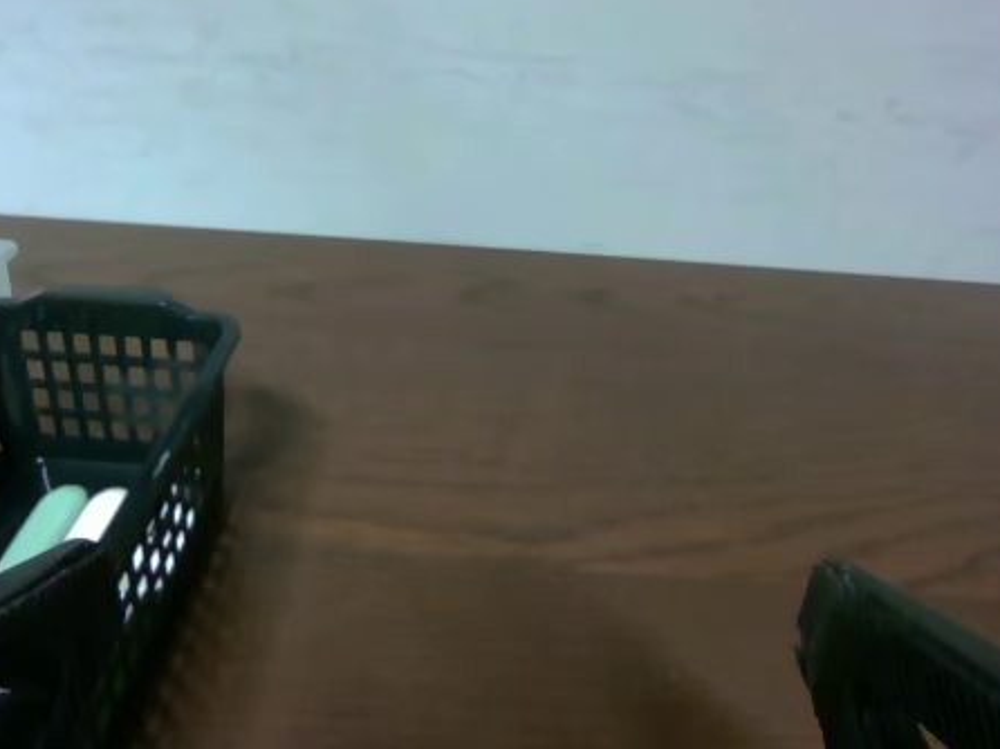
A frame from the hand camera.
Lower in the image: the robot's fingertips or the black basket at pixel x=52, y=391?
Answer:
the robot's fingertips
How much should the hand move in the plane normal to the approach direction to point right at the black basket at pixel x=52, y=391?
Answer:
left by 192 millimetres / down by 93 millimetres
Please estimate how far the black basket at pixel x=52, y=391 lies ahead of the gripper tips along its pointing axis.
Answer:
approximately 230 millimetres
